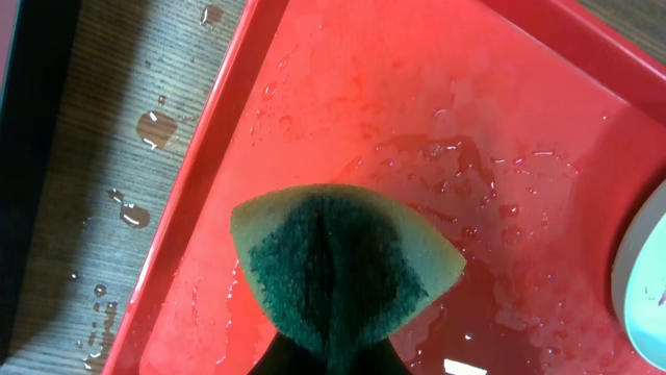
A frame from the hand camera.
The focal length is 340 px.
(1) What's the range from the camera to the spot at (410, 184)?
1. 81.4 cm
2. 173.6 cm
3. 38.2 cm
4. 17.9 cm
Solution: 4. 17.9 cm
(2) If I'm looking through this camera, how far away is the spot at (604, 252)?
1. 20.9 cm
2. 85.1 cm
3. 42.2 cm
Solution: 1. 20.9 cm
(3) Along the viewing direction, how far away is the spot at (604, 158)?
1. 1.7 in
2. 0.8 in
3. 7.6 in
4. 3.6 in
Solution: 3. 7.6 in
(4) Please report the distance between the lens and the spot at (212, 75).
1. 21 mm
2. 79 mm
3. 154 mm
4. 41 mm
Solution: 3. 154 mm
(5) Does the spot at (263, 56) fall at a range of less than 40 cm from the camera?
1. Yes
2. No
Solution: 1. Yes
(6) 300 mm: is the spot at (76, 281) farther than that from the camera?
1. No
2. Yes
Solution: 1. No
